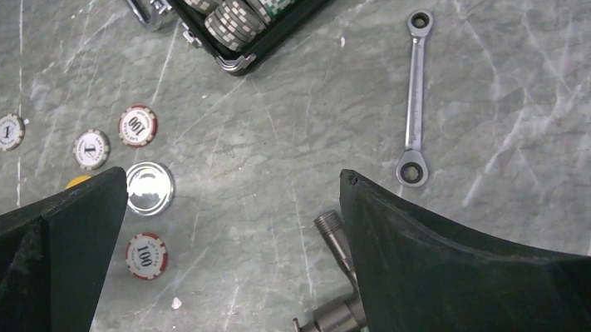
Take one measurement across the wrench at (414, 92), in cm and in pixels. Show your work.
Real span: about 13.9 cm
Endpoints: (411, 186), (417, 10)
Span in pixels = sqrt((417 - 411)^2 + (186 - 10)^2) = 176 px
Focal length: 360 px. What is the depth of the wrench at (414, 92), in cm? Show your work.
Distance = focal length * real span / span in pixels = 360 * 13.9 / 176 = 28.4 cm
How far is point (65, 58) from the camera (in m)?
0.377
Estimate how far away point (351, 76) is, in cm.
29.7
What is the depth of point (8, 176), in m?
0.376
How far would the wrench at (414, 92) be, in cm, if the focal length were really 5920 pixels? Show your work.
Distance = focal length * real span / span in pixels = 5920 * 13.9 / 176 = 467.5 cm
